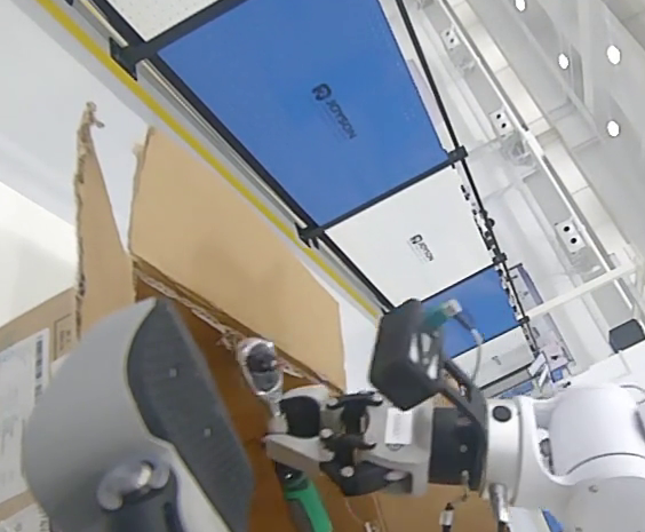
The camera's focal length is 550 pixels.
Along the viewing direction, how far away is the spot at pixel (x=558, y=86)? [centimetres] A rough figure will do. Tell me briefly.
The spot at pixel (x=558, y=86) sits 708 centimetres from the camera.
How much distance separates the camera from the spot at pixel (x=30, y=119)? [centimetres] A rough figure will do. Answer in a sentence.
The distance between the lens and the spot at pixel (x=30, y=119) is 181 centimetres.
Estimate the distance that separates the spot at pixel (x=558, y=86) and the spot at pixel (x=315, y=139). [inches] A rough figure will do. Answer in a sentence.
The direct distance between the spot at pixel (x=558, y=86) and the spot at pixel (x=315, y=139) works out to 216 inches.
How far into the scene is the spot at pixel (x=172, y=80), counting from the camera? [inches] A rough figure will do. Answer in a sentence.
The estimated depth of the spot at pixel (x=172, y=80) from the camera is 103 inches.
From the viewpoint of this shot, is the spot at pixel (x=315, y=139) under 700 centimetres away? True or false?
True
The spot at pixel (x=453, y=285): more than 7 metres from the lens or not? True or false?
False
